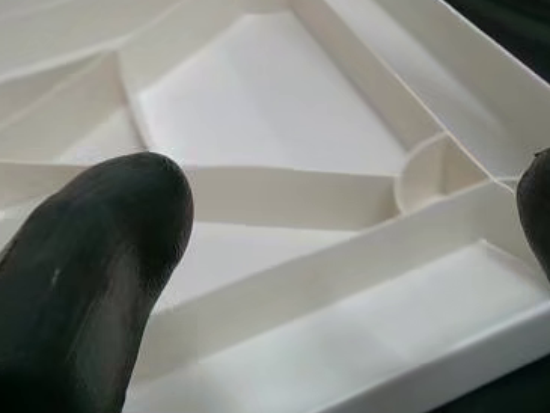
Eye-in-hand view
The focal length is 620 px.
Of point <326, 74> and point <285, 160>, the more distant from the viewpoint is point <326, 74>.
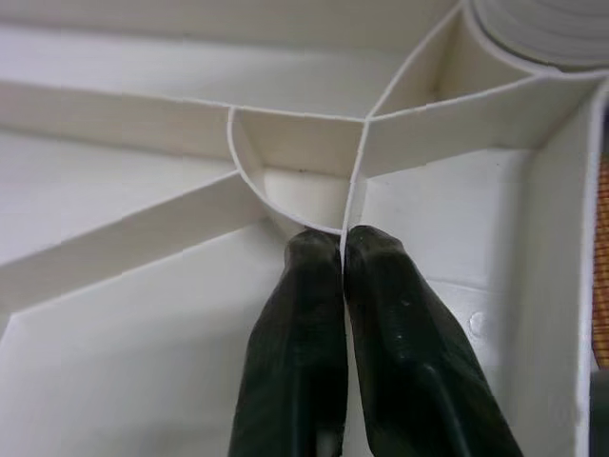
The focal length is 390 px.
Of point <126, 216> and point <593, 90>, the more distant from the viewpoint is point <126, 216>.
